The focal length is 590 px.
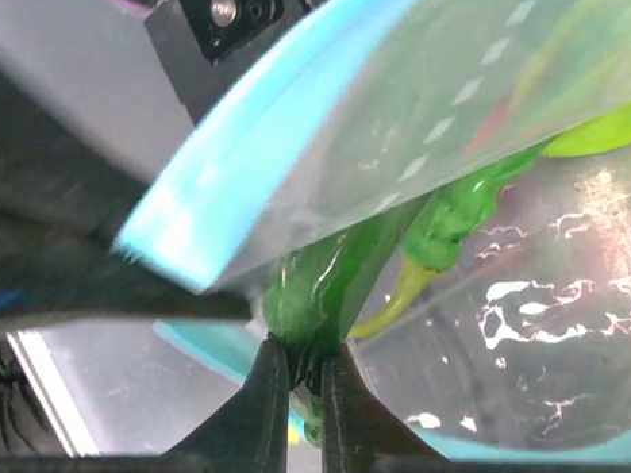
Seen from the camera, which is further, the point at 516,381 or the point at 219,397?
the point at 219,397

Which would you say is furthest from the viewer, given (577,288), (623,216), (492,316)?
(492,316)

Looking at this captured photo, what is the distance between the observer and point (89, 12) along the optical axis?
0.462m

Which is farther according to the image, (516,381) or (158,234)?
(516,381)

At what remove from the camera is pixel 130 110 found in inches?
18.46

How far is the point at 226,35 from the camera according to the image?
0.390 meters

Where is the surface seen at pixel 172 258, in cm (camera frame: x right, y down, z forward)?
(-1.8, 0.3, 7.5)

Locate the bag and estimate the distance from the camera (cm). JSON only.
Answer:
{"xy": [580, 242], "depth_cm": 30.3}

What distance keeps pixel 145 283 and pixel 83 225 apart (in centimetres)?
1.2

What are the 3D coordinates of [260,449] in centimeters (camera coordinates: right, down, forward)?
(-0.8, 2.9, 7.8)

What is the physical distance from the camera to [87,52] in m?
0.478

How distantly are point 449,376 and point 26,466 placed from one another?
0.369m

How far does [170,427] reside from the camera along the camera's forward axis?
1.922 feet

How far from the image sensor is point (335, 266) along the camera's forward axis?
0.115m

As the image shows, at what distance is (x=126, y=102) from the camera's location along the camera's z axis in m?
0.468

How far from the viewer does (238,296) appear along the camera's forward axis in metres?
0.100

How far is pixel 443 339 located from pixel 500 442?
0.252ft

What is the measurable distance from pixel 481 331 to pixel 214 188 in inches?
12.42
